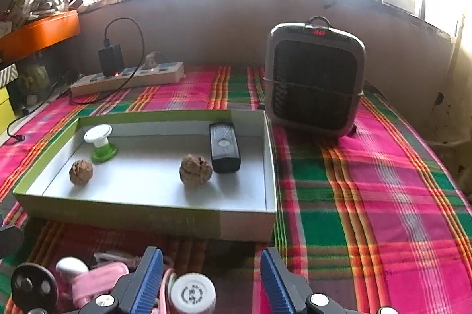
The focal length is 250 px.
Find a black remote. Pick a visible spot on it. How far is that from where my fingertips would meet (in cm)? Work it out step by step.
Where the fingertips would meet: pixel (211, 258), depth ≈ 12.9 cm
Black remote: pixel (224, 146), depth ≈ 23.0 cm
Ahead = object depth - fingertip depth = 23.0 - 12.9 = 10.1 cm
Right of the fingertips ≈ 1.3 cm
Down from the fingertips ≈ -7.9 cm
Distance = √(ahead² + right² + down²) = √(10.1² + 1.3² + (-7.9)²) = 12.9 cm
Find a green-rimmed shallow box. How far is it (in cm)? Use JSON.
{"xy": [147, 219], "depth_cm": 17.4}
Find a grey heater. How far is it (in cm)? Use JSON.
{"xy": [314, 80], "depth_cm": 23.2}
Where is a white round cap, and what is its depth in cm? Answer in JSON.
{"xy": [193, 295], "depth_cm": 13.5}
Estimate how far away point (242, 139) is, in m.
0.27
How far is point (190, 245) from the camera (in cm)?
18.1
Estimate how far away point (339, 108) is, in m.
0.24
